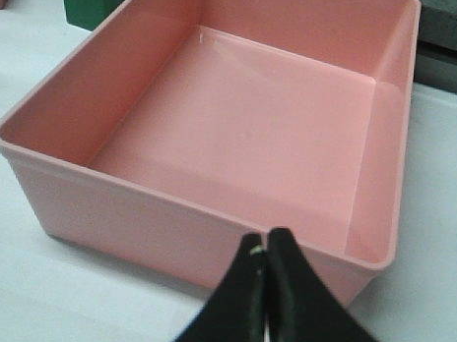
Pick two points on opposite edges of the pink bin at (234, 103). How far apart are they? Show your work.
True size ≈ 23.7 cm
Opposite edges: (55, 69), (401, 167)
Size in pixels = √((401 - 55)² + (167 - 69)²) = 360 px
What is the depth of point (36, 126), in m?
0.31
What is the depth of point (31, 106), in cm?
30.2
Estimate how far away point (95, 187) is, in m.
0.28
